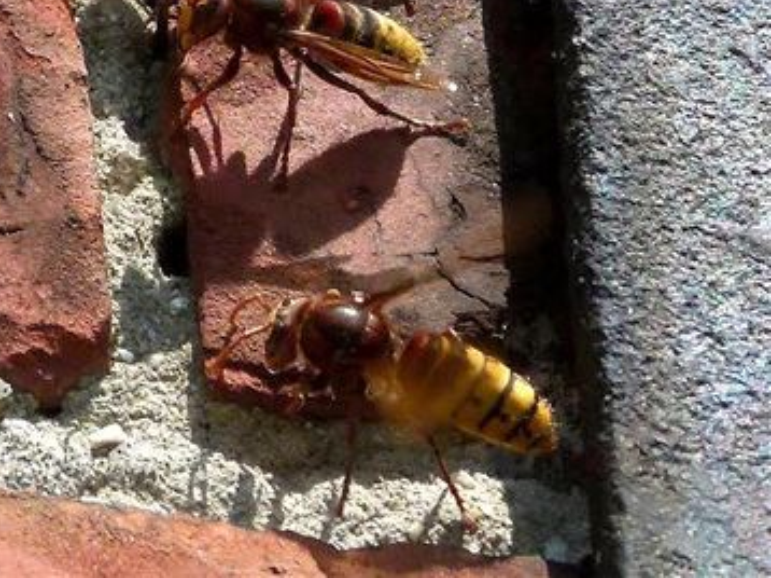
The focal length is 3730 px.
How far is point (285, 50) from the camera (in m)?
0.472
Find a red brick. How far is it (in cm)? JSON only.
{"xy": [352, 195], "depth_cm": 45.8}
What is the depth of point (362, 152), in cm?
46.6
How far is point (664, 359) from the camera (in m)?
0.435
